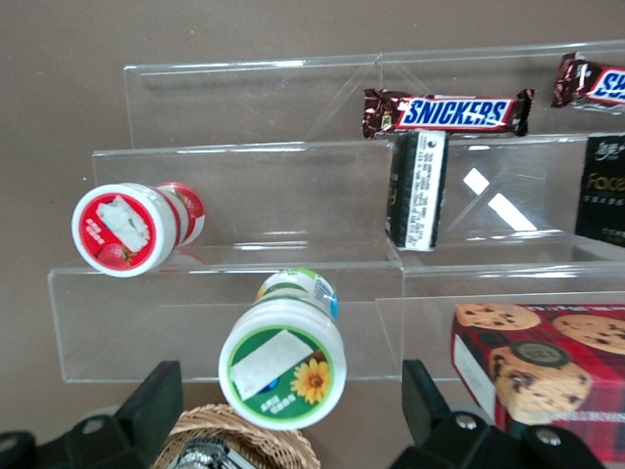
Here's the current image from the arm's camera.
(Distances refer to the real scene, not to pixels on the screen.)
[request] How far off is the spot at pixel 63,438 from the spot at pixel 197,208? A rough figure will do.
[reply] 206 millimeters
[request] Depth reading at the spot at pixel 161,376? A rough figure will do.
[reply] 124 millimeters
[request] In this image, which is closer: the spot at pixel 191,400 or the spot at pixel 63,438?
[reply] the spot at pixel 63,438
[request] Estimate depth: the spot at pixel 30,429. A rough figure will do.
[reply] 431 millimeters
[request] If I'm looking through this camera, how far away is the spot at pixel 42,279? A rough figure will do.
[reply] 402 millimeters
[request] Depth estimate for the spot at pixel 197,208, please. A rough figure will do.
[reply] 285 millimeters
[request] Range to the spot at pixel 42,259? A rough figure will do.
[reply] 399 millimeters
